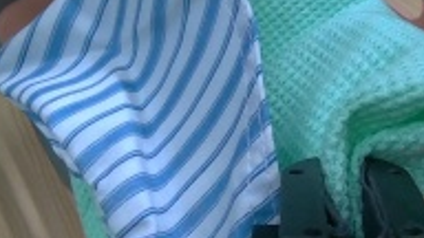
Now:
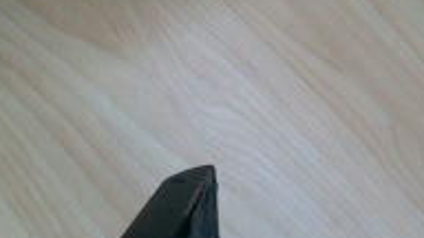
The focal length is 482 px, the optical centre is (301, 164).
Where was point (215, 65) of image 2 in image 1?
out of view
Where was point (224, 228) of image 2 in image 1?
out of view
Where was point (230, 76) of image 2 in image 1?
out of view
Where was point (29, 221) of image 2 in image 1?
out of view
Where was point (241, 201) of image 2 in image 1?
out of view
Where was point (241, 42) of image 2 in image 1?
out of view
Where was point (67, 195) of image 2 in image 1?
out of view
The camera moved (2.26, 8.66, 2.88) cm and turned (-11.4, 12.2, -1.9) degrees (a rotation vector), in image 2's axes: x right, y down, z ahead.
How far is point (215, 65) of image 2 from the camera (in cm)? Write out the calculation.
Same point in image 1: out of view, so can't triangulate
Depth by eye ≈ 25.9 cm
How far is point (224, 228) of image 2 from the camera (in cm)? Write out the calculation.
Same point in image 1: out of view, so can't triangulate
Depth by eye ≈ 21.9 cm
